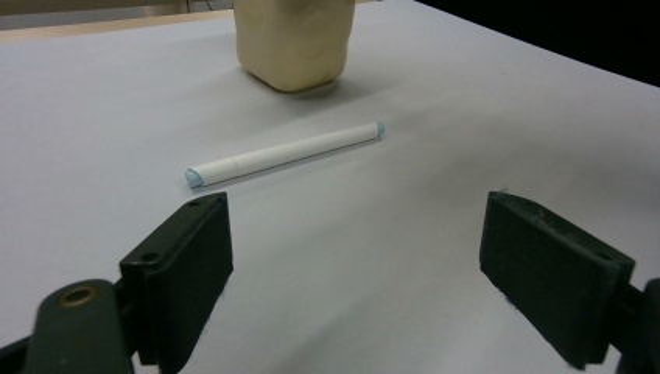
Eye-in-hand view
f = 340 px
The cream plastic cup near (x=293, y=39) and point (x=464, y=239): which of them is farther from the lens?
cream plastic cup near (x=293, y=39)

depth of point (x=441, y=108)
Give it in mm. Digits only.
317

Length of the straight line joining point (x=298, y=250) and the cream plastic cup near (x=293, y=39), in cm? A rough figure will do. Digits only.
17

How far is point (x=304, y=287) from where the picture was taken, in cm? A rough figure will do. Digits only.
16

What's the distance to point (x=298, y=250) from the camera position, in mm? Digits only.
178

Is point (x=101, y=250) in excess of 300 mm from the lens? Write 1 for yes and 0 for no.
0

